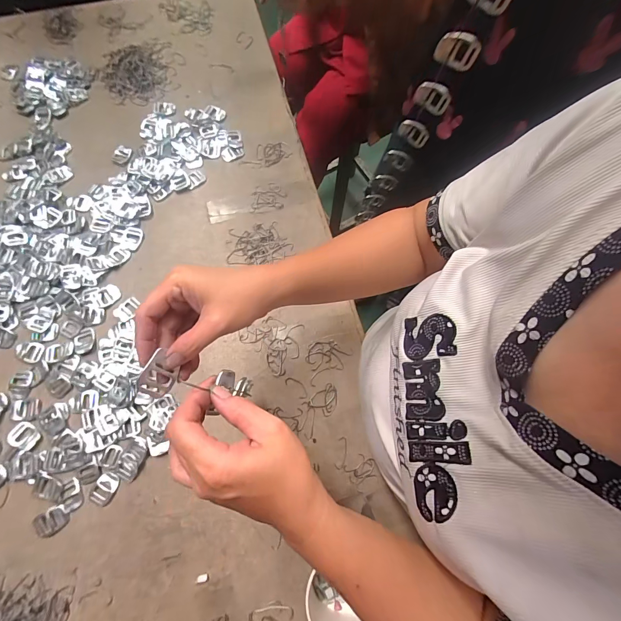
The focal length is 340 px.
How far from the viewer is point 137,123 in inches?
24.56

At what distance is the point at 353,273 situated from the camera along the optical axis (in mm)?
338

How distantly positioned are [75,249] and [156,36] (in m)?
0.487

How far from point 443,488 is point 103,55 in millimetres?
913

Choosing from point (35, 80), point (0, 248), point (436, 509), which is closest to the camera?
point (436, 509)

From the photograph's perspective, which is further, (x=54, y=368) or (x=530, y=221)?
(x=54, y=368)

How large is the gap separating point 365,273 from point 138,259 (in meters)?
0.384

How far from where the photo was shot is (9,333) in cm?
49.9

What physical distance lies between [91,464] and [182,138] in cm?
54.1

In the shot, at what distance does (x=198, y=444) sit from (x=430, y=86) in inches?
16.28

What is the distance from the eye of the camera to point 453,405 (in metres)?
0.255

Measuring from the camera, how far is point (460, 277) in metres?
0.270

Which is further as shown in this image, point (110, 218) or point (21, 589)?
point (110, 218)

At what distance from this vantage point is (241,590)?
410 mm

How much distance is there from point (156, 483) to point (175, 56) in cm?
76.8

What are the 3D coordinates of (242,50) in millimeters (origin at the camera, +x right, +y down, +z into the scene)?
(-136, -524, 677)

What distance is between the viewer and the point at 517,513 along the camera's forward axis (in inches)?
7.78

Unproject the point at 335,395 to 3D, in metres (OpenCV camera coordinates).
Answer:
(0.036, 0.123, 0.483)

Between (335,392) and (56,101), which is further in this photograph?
(56,101)

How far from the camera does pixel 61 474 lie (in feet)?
1.444

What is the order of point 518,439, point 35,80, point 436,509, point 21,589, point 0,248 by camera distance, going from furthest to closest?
1. point 35,80
2. point 0,248
3. point 21,589
4. point 436,509
5. point 518,439

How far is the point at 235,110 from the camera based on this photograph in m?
0.637

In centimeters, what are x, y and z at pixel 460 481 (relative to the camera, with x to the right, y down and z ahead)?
(10.3, 11.8, 23.1)
